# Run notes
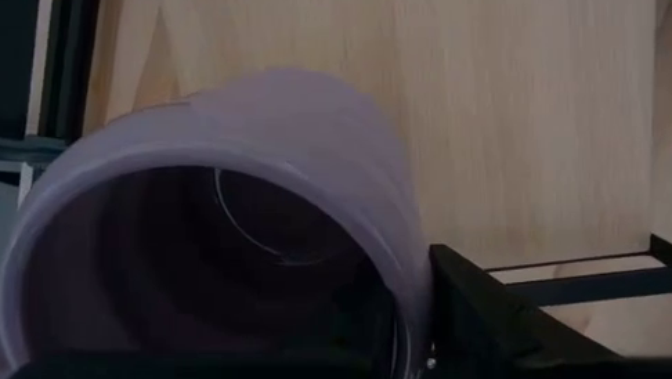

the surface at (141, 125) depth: 85 mm.
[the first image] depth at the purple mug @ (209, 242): 155 mm.
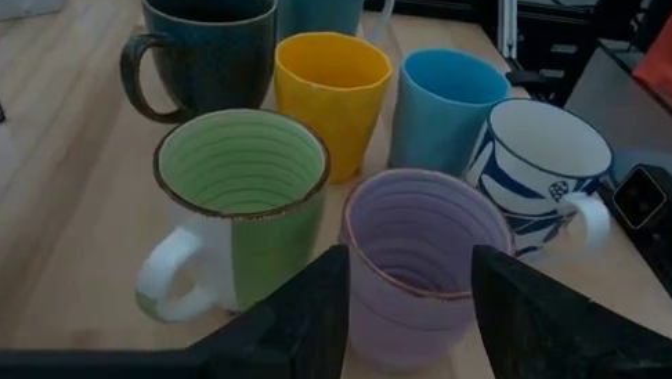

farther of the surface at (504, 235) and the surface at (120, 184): The surface at (120, 184).
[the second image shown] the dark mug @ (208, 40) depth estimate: 326 mm.
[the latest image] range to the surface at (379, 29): 569 mm.
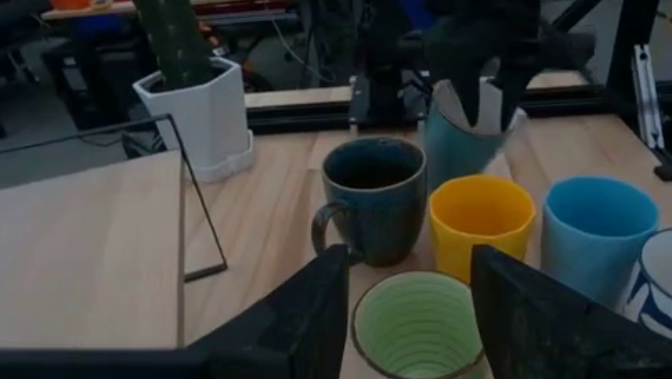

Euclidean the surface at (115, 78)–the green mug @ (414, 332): 3098 mm.
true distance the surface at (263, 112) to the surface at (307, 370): 763 mm.
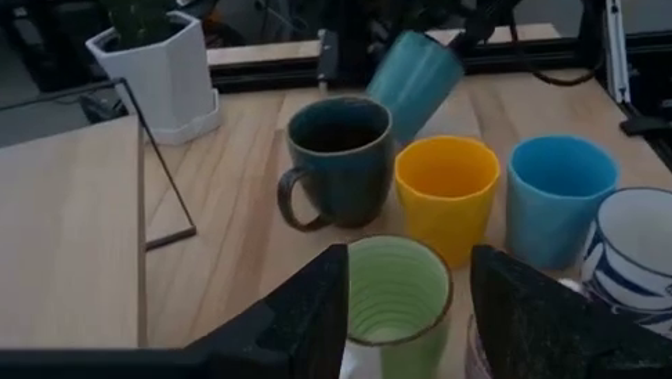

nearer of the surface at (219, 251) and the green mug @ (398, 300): The green mug @ (398, 300).
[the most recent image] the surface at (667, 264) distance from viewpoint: 261 mm.
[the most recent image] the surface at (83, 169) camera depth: 349 mm.
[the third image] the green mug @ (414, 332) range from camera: 312 mm.
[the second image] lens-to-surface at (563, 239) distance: 291 mm.
